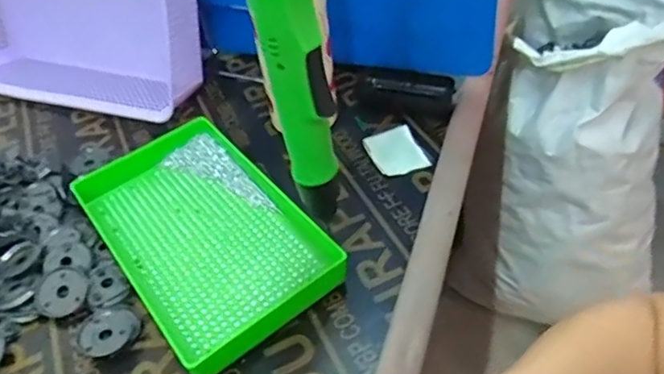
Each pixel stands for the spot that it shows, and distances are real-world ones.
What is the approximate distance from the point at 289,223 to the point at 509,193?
56.4 cm

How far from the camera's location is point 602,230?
92.3 centimetres

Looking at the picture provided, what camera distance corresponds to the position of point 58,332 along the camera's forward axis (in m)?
0.48

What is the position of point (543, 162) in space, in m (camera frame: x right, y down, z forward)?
(0.335, -0.039, 0.889)

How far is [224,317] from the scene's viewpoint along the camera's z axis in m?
0.46

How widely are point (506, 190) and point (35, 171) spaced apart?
71.4 cm

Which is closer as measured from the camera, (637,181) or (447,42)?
(447,42)

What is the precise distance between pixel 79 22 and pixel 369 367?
55.7cm

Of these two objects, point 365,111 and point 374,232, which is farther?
point 365,111

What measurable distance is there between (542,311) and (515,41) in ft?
1.63

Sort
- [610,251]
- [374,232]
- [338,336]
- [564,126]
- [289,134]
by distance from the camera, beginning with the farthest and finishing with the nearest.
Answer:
[610,251]
[564,126]
[374,232]
[338,336]
[289,134]

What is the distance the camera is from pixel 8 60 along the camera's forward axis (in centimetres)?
71.8

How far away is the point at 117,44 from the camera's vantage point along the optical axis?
693mm

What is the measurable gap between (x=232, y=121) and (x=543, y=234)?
1.931ft

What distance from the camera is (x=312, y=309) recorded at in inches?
18.56

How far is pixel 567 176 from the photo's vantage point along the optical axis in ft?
2.90

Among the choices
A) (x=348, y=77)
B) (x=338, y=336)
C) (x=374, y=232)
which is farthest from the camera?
(x=348, y=77)

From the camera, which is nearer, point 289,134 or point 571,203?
point 289,134

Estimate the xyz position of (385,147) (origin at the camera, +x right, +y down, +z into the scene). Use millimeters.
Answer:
(56, -42, 585)

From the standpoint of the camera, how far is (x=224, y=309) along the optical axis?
1.535ft

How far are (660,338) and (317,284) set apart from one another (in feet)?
0.79

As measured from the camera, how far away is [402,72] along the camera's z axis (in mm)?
646

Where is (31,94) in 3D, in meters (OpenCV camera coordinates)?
(-0.365, -0.112, 0.689)
